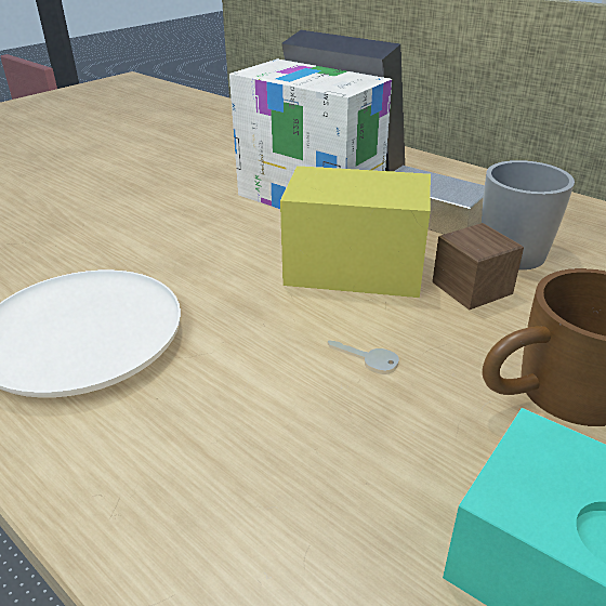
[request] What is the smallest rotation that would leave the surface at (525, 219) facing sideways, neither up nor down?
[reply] 4°
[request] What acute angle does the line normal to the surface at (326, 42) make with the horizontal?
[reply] 76°
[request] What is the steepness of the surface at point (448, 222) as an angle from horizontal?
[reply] 90°
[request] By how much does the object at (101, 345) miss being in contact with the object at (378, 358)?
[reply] 106 mm
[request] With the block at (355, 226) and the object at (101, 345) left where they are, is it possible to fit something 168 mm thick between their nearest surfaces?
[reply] nope
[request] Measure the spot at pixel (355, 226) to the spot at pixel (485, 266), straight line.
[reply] 100 mm
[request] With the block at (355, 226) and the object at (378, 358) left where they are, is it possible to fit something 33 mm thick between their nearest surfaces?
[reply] yep
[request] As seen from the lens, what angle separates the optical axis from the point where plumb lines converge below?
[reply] 55°
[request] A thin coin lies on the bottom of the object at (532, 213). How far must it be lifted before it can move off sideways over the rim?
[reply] 64 mm
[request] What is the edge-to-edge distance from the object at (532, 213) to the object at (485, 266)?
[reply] 15 mm
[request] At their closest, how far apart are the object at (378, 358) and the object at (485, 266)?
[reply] 83 mm
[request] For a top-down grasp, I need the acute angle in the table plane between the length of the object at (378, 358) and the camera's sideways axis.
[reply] 30°
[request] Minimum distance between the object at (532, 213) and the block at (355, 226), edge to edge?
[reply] 47 mm
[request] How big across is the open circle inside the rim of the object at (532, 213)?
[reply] 61 mm
